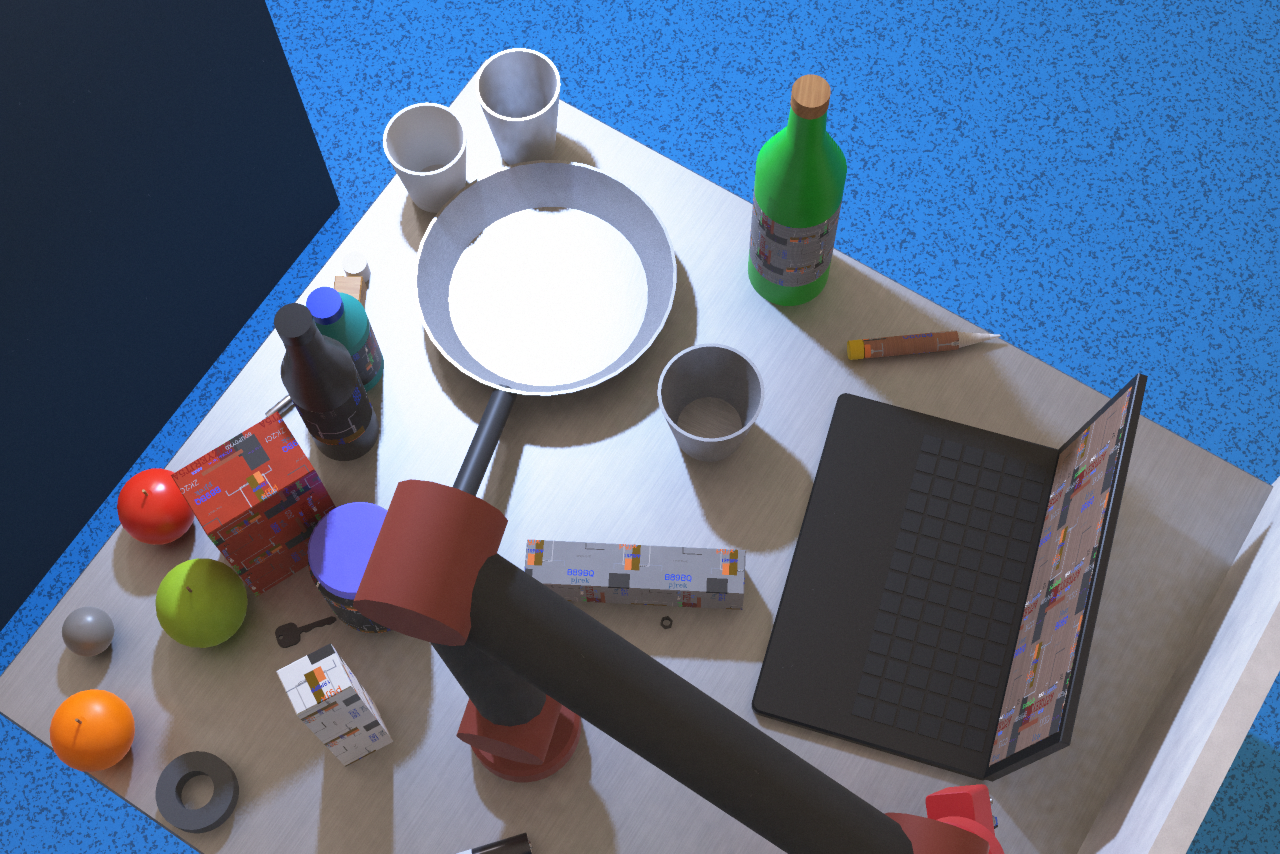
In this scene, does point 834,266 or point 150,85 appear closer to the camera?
point 834,266

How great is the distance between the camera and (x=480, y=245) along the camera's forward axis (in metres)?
1.616

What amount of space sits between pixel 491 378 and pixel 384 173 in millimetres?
906

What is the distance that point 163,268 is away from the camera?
2.024 metres

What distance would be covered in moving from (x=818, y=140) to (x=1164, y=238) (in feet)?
3.571

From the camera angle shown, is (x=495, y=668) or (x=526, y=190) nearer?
(x=495, y=668)

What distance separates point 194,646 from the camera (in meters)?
1.445

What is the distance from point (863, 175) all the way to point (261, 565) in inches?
46.84

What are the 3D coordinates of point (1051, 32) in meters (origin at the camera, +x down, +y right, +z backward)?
(-0.559, 0.583, -2.427)

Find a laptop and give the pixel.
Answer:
[948,585]

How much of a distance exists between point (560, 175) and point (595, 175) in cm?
3.4

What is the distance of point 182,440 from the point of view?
87.43 inches

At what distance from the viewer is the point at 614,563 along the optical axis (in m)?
1.450

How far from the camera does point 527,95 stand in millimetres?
1631

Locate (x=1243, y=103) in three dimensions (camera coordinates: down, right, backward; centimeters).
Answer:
(-44.9, 83.8, -237.7)

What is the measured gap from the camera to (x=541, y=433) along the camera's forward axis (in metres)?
1.548

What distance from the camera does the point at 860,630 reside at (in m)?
1.461

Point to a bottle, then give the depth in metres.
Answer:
(797, 201), 1.414 metres

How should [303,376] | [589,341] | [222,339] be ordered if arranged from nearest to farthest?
[303,376]
[589,341]
[222,339]
